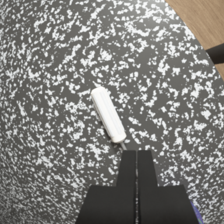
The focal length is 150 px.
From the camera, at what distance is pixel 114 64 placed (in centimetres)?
15.4

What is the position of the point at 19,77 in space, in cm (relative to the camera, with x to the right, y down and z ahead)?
(-13.1, -4.7, 17.9)

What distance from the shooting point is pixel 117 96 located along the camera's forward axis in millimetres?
161

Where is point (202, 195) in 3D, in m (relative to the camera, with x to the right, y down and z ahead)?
(0.132, 0.129, 0.171)

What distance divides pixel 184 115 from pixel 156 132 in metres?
0.037

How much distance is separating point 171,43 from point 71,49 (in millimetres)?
111

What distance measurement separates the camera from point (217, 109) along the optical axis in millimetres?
143

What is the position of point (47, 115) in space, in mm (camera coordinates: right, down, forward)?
(-84, 5, 183)

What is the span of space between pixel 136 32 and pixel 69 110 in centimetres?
11.7

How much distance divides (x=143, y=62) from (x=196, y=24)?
33.45 inches

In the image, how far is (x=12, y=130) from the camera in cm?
20.3

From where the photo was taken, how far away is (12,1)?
0.158 meters

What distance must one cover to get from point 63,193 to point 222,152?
0.805 feet

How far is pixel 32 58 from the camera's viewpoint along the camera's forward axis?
0.170 m

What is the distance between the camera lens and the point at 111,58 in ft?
0.503

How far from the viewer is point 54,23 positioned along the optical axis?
0.155 meters

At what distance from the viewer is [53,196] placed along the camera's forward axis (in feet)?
0.718
